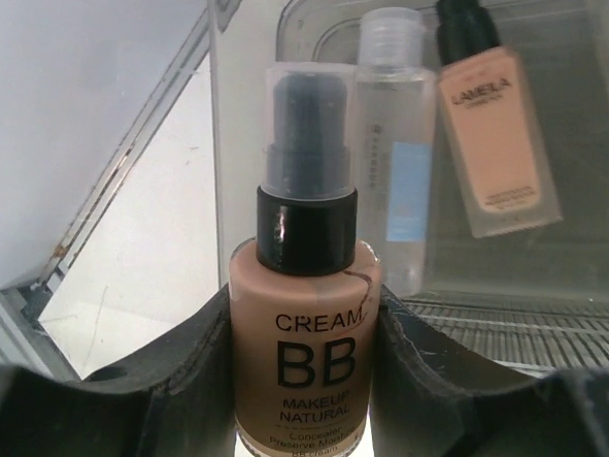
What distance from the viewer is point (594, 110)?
26.9cm

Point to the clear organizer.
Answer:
[591,258]

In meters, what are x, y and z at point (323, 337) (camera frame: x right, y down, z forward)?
(0.004, 0.023, 0.094)

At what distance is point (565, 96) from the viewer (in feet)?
0.901

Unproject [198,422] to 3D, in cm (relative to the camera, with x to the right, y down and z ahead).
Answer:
(-1.8, 3.2, 7.3)

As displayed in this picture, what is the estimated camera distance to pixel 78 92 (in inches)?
15.46

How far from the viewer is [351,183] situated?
96mm

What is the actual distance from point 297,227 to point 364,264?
0.020 metres

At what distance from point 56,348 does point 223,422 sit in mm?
475

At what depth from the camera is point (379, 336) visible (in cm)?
10.1

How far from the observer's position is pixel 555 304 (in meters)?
0.278

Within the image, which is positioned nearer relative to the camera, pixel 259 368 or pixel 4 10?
pixel 259 368

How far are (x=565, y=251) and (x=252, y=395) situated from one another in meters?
0.253

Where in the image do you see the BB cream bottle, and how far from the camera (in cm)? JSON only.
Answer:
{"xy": [307, 367], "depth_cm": 9.6}

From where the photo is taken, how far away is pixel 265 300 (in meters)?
0.093

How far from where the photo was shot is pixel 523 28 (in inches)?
11.10

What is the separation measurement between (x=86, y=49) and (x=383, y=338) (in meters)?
0.377

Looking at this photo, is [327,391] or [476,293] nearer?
[327,391]

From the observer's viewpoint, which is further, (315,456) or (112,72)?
(112,72)
